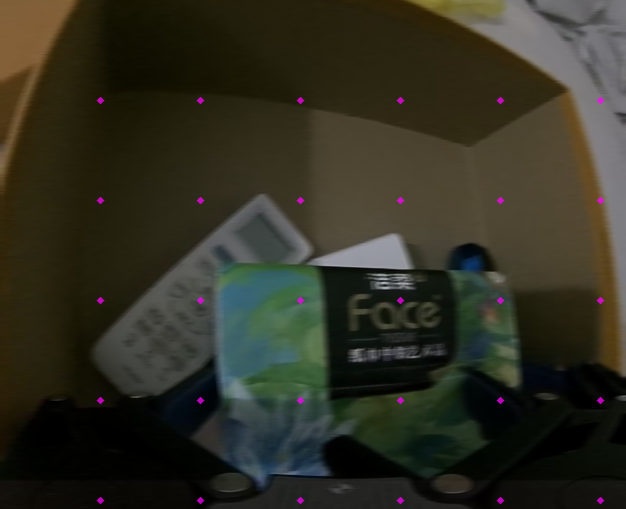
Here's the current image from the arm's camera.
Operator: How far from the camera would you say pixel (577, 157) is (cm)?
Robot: 19 cm
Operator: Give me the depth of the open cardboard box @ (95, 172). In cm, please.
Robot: 18 cm
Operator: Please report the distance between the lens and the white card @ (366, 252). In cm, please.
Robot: 21 cm
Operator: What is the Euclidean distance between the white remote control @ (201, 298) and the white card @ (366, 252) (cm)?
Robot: 9 cm
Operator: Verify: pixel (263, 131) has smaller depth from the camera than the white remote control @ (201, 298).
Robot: No
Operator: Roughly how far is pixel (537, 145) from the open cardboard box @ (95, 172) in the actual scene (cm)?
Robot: 28 cm
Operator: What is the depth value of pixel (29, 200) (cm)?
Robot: 10 cm
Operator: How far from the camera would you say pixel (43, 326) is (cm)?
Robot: 11 cm
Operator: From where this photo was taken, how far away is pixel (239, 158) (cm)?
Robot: 22 cm
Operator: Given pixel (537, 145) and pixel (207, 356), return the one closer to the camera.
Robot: Pixel (207, 356)
